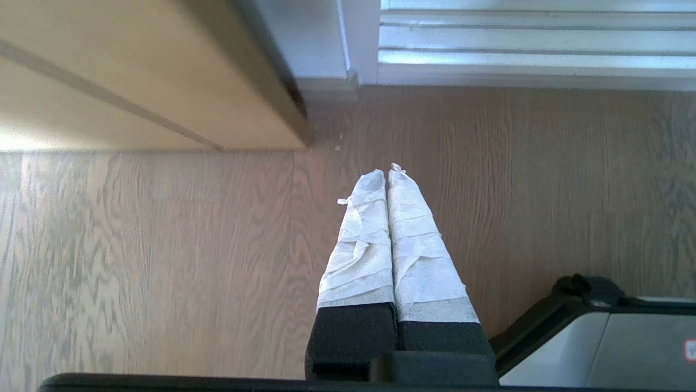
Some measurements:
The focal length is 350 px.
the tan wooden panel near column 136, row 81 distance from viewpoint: 318 mm
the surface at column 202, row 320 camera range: 637 mm
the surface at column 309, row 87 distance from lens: 599 mm
